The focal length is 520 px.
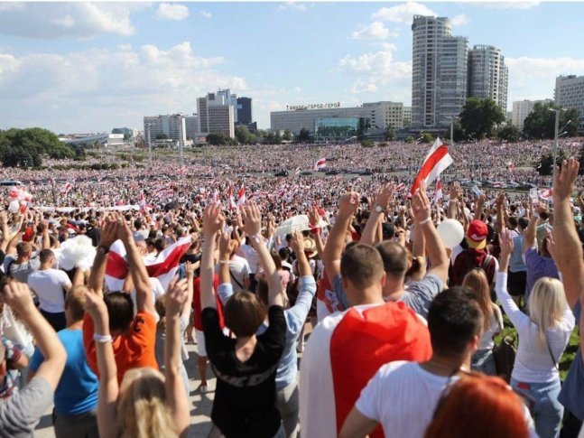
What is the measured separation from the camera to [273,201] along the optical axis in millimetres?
28141

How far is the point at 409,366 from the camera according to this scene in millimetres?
2062

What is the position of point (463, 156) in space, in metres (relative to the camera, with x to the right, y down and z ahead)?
(20.07, -7.29, 61.41)

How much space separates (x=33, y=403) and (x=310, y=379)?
1203mm

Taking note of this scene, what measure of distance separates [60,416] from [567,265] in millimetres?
2996

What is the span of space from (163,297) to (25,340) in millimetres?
1092

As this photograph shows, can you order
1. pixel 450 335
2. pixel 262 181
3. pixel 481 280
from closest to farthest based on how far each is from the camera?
pixel 450 335
pixel 481 280
pixel 262 181

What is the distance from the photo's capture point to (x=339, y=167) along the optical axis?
66.1 m

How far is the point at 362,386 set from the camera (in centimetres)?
236

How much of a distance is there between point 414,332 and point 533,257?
3721 millimetres

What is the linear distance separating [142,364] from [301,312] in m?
0.96

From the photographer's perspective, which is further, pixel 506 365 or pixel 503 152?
pixel 503 152

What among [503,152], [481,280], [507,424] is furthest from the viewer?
[503,152]

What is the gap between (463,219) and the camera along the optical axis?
30.6ft

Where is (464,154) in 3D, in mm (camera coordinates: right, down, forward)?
(20743, -7711, 63125)

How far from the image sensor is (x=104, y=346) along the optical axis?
8.23 feet

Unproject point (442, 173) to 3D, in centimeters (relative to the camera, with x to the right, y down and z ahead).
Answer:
(1402, -420, 4881)

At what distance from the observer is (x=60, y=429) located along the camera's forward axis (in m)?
3.12

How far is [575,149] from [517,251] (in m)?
52.5

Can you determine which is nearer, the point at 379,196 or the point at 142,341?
the point at 142,341

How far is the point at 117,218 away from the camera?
3.51 m

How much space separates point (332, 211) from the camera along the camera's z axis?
22922mm

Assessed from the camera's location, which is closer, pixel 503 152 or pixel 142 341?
pixel 142 341
